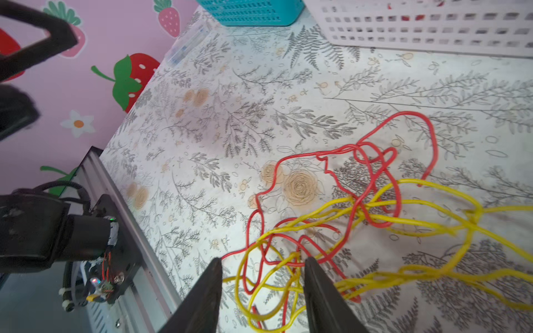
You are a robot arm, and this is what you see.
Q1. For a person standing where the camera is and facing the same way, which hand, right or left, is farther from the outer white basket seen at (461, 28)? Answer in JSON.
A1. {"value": "left"}

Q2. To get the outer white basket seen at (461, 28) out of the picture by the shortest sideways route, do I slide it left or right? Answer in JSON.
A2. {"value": "right"}

